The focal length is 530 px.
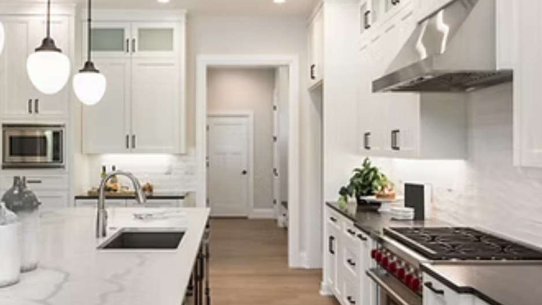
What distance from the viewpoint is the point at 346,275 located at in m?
4.04

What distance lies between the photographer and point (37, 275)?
1.97m

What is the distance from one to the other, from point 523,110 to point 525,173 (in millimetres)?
572

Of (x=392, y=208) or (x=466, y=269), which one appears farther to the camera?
(x=392, y=208)

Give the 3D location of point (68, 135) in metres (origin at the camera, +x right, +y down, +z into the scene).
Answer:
(-2.06, -0.17, 5.27)

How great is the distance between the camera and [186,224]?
10.8 ft

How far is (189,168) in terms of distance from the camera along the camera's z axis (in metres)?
5.97

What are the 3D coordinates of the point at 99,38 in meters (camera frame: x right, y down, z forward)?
(-1.83, -1.22, 5.55)

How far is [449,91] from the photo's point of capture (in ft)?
10.4

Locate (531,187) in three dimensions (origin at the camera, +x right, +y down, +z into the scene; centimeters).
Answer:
(121, 17, 255)

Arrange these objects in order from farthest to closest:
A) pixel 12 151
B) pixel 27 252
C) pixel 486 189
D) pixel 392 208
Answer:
pixel 12 151, pixel 392 208, pixel 486 189, pixel 27 252

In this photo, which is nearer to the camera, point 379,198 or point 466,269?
point 466,269

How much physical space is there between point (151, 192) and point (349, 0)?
2.76 metres

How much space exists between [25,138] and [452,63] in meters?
4.33

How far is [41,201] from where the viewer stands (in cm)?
526

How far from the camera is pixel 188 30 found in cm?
596

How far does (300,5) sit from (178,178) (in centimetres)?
230

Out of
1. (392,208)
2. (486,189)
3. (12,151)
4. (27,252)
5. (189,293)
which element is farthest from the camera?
(12,151)

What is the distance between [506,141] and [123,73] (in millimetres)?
4009

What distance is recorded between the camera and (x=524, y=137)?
213cm

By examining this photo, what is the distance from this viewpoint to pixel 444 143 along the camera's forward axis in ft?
10.5

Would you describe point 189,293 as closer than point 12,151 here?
Yes

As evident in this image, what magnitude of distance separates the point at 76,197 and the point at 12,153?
0.79 meters
